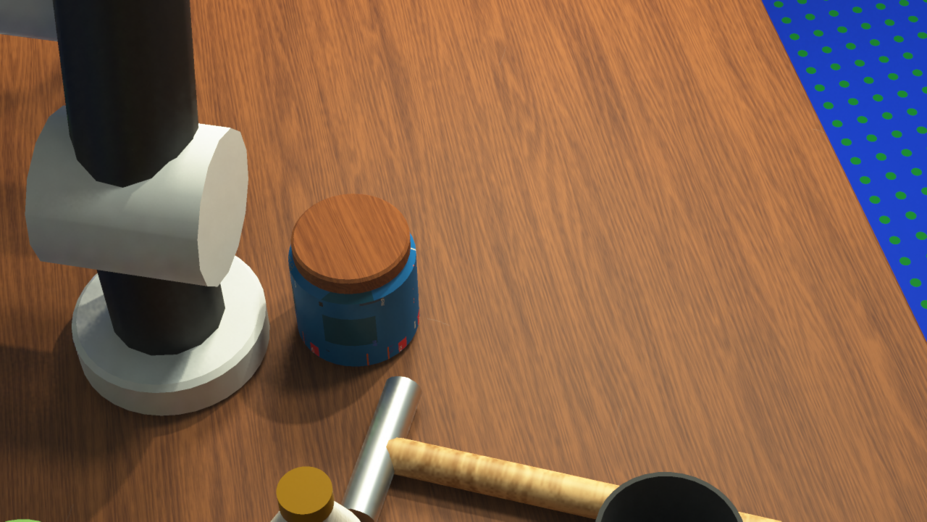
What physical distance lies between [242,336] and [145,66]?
0.244m

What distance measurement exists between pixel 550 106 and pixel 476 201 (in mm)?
120

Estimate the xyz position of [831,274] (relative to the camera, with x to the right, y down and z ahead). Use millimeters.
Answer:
(274, 10, 1224)

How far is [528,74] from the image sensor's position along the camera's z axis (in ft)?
4.486

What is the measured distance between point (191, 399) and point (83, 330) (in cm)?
9.4

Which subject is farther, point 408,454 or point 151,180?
point 408,454

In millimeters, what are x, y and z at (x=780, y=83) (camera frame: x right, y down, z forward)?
(262, -147, 1357)

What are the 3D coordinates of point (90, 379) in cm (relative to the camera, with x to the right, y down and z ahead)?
(-26.2, 8.3, 115.5)

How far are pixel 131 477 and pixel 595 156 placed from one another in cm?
44.5

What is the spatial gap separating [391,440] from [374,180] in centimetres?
26.4

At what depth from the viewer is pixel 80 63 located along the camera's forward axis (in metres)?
0.977

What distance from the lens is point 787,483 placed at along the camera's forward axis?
110.6 cm

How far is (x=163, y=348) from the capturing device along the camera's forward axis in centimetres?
113.3

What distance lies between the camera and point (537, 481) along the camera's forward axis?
1.080 m

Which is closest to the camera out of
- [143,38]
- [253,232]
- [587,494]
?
[143,38]

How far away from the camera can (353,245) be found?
44.13 inches

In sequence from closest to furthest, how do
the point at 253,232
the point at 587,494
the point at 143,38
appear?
the point at 143,38
the point at 587,494
the point at 253,232

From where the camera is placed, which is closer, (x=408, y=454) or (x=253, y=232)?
(x=408, y=454)

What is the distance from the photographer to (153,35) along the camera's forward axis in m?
0.969

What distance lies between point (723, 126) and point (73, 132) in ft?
1.796

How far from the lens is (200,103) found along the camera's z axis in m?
1.350

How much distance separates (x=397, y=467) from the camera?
1097mm
